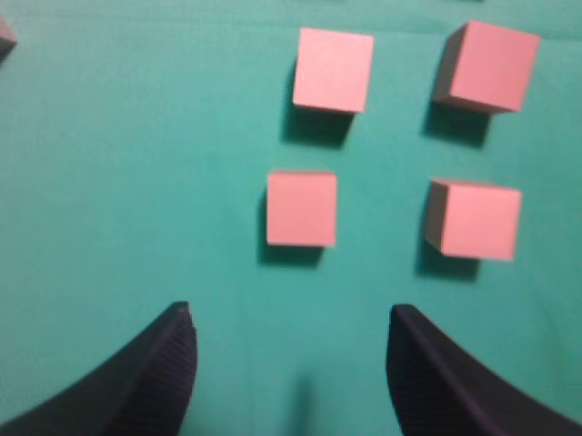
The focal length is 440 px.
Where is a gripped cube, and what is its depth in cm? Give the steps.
Position in the image: (471, 222)
Edge pixels: (426, 215), (517, 225)
Apparent span = sqrt((517 - 426)^2 + (225 - 215)^2) = 92 px
Physical span ≈ 3.9 cm
Distance = focal length * physical span / apparent span = 440 * 3.9 / 92 = 18.7 cm
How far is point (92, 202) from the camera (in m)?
0.225
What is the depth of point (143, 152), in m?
0.221
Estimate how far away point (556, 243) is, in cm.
22.3
